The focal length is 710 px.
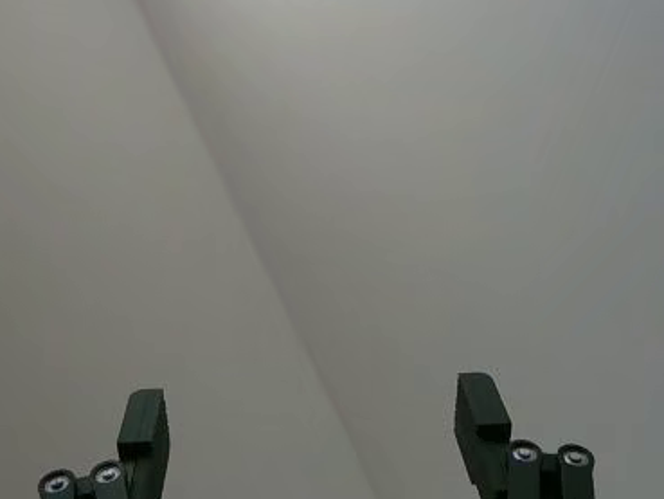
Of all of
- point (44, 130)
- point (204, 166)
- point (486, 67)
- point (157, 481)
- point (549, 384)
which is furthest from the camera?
point (204, 166)

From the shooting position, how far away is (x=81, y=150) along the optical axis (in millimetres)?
849

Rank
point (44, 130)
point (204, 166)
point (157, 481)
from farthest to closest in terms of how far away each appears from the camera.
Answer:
1. point (204, 166)
2. point (44, 130)
3. point (157, 481)

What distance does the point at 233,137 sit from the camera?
0.850 metres

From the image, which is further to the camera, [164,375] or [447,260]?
[164,375]

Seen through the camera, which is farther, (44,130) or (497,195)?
(44,130)

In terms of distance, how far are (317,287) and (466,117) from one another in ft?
1.258

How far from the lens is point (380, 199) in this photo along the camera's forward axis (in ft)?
2.121

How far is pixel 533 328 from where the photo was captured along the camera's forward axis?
555 millimetres

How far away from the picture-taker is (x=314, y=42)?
61.7 cm

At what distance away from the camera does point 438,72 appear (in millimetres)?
502

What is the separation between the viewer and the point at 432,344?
0.688m

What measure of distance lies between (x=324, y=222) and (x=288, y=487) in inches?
14.36

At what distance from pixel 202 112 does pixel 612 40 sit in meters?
0.614

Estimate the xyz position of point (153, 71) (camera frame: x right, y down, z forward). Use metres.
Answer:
(-0.234, -0.235, 0.908)

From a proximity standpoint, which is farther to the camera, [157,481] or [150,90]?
[150,90]

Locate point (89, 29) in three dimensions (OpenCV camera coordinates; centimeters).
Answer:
(-31.2, -28.2, 87.5)

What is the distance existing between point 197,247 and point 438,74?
484 millimetres

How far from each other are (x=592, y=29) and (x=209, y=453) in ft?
2.216

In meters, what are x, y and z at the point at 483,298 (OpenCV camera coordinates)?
(0.122, 0.039, 0.588)

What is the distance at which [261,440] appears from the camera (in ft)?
2.964

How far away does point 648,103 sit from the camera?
0.375 meters

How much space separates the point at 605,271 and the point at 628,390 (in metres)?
0.094
